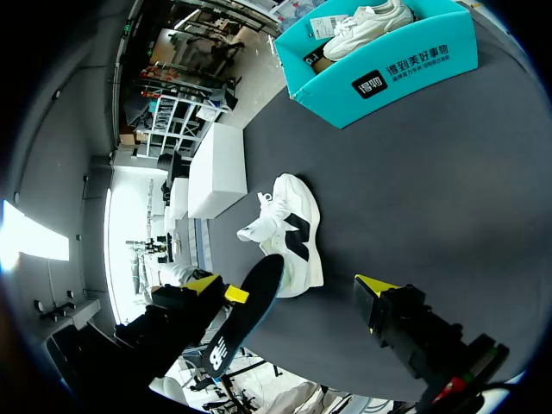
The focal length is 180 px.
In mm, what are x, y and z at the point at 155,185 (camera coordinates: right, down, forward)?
(-3456, -708, 3731)

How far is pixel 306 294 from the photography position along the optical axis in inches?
16.86

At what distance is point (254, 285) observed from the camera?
11.85 inches

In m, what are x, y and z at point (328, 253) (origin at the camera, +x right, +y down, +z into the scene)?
(0.087, 0.091, 0.391)

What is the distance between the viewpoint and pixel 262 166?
1.938 ft

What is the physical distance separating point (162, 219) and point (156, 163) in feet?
5.562

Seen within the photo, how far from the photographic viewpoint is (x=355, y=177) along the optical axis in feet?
1.141

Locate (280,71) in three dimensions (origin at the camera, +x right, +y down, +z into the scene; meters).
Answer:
(-0.111, -1.889, 1.883)

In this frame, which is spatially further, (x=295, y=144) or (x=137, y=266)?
(x=137, y=266)

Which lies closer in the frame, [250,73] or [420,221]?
[420,221]

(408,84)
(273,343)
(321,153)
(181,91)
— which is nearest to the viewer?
(408,84)

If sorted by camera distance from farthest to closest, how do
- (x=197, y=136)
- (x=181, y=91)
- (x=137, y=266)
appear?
(x=197, y=136) > (x=181, y=91) > (x=137, y=266)

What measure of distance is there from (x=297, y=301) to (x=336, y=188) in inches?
12.31

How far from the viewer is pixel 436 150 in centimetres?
22.3

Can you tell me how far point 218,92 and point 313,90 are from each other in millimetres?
3389

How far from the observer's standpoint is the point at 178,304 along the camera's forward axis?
0.200ft

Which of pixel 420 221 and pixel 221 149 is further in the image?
pixel 221 149

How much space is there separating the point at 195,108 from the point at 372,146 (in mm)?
4168

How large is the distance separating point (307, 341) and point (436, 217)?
0.444 metres

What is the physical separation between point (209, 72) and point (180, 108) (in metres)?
1.602

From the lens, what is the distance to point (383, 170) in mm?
304

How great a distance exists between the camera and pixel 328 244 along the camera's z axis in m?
0.392

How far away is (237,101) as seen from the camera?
8.870ft
